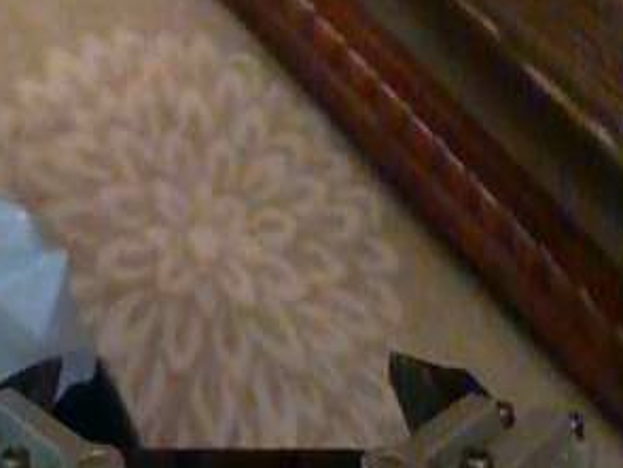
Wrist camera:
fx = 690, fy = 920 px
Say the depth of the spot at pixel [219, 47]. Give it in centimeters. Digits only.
81.3

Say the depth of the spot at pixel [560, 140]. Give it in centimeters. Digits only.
64.0

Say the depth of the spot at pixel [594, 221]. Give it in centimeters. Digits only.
65.9

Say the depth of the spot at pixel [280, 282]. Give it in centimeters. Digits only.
70.5

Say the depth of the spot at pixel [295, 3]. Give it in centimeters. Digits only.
70.4

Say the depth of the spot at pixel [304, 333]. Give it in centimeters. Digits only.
69.1

